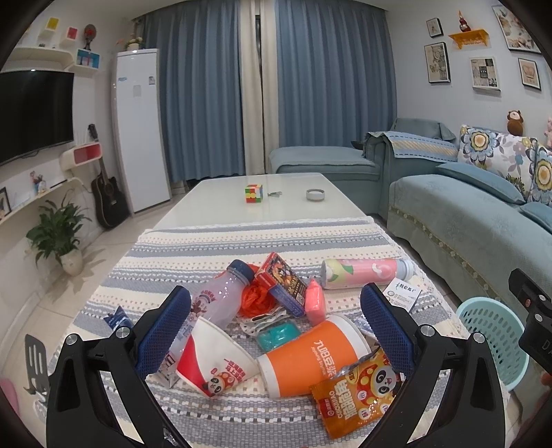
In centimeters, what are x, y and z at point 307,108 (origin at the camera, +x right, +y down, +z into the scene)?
(34.2, -130.2, 202.6)

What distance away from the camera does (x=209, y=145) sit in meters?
2.086

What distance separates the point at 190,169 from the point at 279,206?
185.1 centimetres

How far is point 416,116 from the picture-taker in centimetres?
172.7

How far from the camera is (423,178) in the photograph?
967mm

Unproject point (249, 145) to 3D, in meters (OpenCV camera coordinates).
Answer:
(-0.285, -0.891, 2.143)

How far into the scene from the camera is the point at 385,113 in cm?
204.3

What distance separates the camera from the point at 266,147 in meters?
2.199

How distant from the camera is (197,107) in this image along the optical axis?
1.886 metres

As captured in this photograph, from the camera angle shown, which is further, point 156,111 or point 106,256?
point 156,111

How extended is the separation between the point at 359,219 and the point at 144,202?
1.970 metres

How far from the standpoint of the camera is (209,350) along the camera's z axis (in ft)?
0.624

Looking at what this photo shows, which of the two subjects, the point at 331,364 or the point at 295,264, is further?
the point at 295,264

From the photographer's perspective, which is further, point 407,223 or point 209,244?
point 407,223

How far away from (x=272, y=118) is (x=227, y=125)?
484 millimetres

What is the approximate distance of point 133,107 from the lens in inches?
55.29

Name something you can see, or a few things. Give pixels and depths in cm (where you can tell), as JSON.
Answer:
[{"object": "small round tin", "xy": [315, 194], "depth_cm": 75.8}, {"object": "plant", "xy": [58, 234]}, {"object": "clear bottle", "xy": [220, 299]}, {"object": "pink bottle", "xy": [365, 272], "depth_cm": 31.7}, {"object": "red-and-white cup", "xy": [216, 361], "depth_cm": 18.5}, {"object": "red card box", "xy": [284, 282], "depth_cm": 29.0}]

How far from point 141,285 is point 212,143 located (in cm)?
204.9
